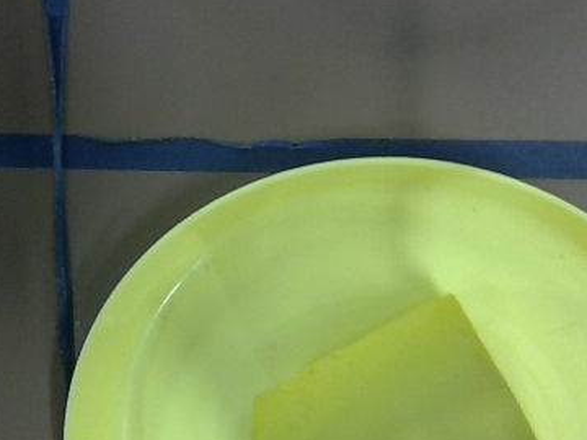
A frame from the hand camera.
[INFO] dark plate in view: False
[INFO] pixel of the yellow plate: column 163, row 416
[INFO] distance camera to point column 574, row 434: 8.3 inches
